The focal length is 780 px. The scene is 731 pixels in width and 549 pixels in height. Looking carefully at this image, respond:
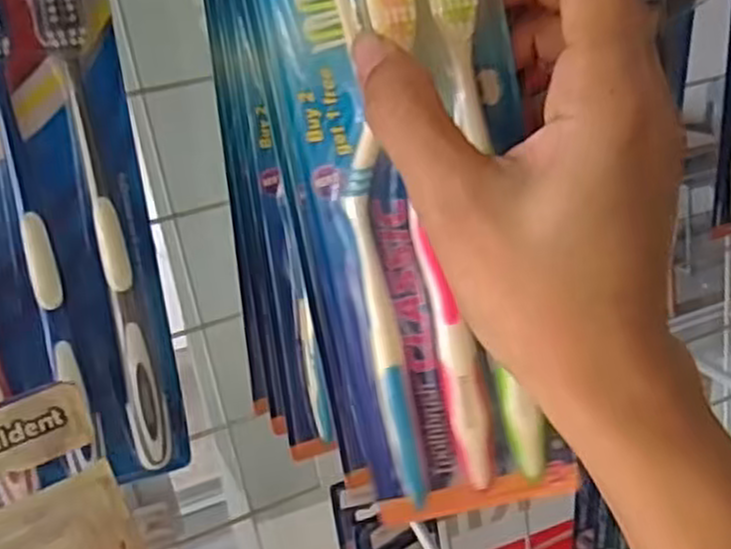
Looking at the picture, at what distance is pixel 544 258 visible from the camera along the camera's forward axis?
0.194 meters

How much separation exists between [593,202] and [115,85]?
169 millimetres

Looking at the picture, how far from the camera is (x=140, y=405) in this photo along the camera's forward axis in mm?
288

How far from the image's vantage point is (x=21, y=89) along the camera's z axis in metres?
0.257

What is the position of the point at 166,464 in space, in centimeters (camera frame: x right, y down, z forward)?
(-7.7, 7.3, 30.9)

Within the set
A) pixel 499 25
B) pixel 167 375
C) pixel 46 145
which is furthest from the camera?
pixel 167 375

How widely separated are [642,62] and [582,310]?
6.4cm

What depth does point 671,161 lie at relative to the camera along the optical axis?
201mm

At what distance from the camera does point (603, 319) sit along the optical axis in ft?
0.643

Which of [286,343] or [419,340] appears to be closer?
[419,340]

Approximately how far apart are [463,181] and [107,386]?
161 mm

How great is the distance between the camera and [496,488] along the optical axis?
0.276 m

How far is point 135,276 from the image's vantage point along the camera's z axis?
28.1 cm

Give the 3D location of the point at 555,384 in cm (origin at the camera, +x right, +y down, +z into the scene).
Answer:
(5.0, 2.9, 20.3)

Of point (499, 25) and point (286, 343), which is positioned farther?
point (286, 343)

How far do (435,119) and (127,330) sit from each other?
0.454 feet

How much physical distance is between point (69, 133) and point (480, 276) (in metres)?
0.150

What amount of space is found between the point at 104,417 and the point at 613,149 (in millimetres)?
204

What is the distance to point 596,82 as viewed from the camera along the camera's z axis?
188mm

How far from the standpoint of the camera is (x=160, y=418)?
0.297m

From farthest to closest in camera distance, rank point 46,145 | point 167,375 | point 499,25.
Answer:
point 167,375, point 46,145, point 499,25

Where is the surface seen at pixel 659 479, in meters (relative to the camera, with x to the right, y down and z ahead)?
(0.078, 0.054, 0.206)

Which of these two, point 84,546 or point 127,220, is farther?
point 127,220
